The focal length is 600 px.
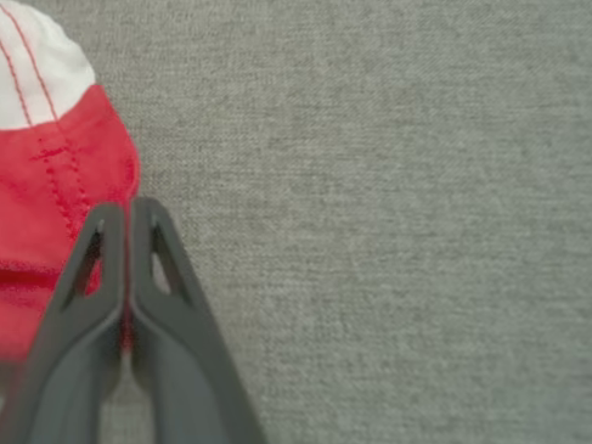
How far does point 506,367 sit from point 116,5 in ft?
0.448

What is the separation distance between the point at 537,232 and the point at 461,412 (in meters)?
0.043

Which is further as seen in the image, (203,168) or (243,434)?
(203,168)

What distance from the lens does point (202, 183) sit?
14.2 cm

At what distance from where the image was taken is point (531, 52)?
17.4cm

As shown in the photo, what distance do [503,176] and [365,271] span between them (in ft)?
0.131

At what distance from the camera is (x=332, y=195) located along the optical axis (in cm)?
14.5

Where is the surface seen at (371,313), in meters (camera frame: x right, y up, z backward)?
(0.014, -0.018, -0.130)

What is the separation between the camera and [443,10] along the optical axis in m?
0.181

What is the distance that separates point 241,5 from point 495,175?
82 millimetres

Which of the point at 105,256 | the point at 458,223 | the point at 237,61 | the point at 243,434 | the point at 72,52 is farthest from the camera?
the point at 237,61

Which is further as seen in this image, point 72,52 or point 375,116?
point 375,116

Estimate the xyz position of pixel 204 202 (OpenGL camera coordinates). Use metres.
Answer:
(-0.020, 0.004, -0.140)

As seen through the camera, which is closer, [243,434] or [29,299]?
[243,434]

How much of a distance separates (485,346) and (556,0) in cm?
10.7

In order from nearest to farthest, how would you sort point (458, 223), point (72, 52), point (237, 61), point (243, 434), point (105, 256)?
point (243, 434), point (105, 256), point (72, 52), point (458, 223), point (237, 61)

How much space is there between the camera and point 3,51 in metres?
0.112

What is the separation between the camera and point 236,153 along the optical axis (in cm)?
14.8

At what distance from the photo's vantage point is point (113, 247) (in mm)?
88

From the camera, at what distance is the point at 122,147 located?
11.6cm

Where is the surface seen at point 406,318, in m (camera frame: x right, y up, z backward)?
(0.020, -0.018, -0.131)

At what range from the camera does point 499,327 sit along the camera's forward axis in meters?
0.132

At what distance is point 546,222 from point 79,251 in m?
0.100
